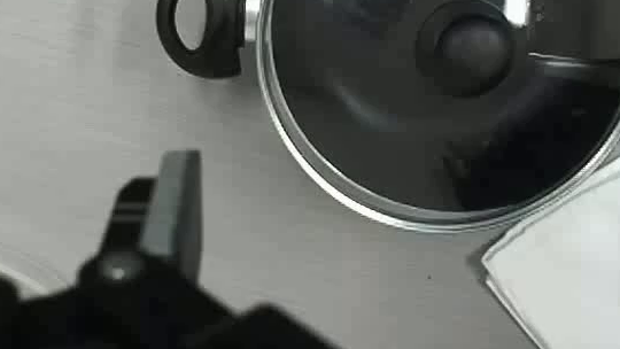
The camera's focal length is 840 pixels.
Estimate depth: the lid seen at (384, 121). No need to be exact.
24 inches.
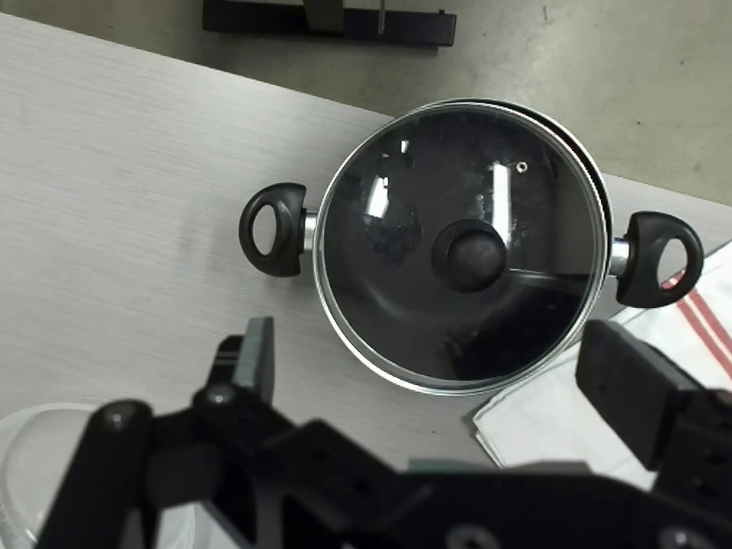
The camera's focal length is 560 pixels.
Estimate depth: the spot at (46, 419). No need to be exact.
24 inches.
